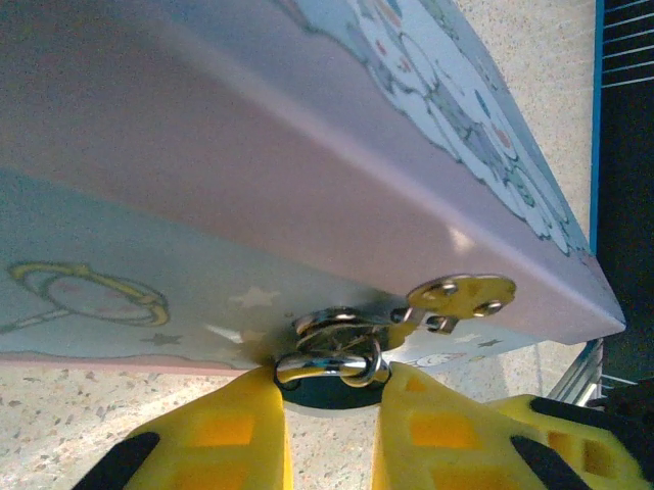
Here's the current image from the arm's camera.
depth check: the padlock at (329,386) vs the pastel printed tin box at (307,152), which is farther padlock
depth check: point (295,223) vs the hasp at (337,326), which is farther hasp at (337,326)
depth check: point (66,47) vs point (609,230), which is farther point (609,230)
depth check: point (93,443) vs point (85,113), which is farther point (93,443)
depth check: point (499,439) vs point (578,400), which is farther point (578,400)
